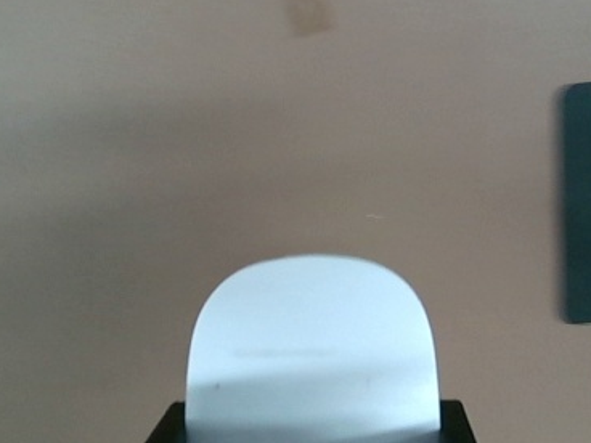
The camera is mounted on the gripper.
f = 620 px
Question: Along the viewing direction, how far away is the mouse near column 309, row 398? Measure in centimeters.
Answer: 14.7 centimeters.

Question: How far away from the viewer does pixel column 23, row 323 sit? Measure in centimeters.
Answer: 43.9 centimeters.

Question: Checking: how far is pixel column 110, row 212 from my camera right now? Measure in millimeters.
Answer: 409 millimeters.

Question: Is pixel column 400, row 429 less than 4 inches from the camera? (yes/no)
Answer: No.

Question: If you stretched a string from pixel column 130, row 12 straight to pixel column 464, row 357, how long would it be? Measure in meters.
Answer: 0.307 meters.

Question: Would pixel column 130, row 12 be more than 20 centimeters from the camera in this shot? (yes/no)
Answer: Yes.

